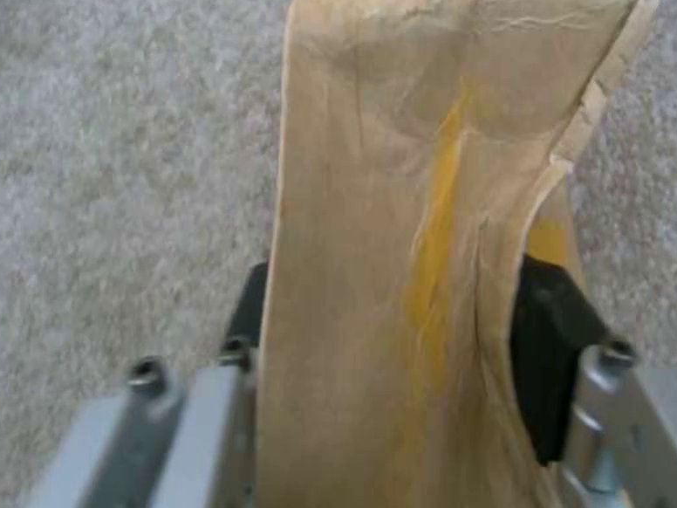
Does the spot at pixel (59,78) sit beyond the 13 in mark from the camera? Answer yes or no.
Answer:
no
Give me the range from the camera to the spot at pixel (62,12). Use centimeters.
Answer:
22 cm
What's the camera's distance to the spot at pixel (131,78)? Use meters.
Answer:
0.20 m
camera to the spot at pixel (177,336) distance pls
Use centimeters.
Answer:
16 cm
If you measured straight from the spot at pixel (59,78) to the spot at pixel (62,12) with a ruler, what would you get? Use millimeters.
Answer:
34 mm
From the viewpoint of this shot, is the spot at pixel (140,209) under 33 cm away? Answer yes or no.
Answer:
yes
